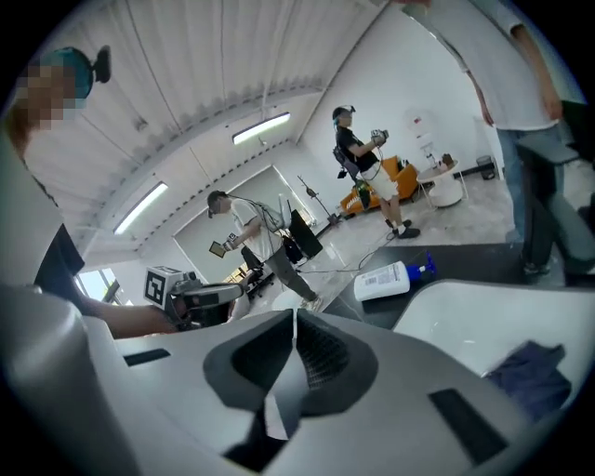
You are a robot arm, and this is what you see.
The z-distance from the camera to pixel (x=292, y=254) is 2.860 m.
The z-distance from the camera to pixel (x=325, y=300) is 1.535 m.
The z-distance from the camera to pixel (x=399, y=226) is 1.486 m.
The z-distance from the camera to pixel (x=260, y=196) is 3.679 m.
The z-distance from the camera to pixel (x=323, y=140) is 3.078 m.
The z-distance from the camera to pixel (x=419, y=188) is 1.951 m.
